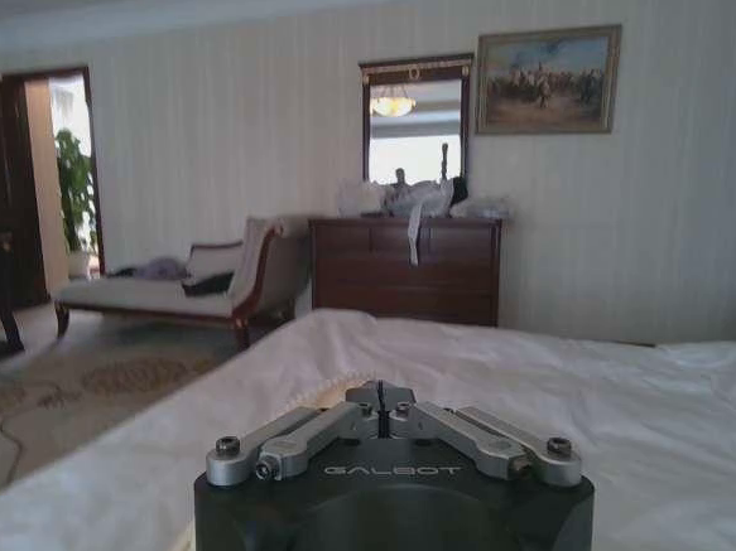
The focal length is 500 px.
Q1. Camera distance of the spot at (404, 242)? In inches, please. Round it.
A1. 118 in

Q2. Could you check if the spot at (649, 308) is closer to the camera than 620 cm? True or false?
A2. True

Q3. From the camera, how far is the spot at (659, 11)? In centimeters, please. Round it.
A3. 288 cm

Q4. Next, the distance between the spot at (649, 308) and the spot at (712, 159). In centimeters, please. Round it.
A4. 93 cm

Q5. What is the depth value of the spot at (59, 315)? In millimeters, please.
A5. 3543 mm

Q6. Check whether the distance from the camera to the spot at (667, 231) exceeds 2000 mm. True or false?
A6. True

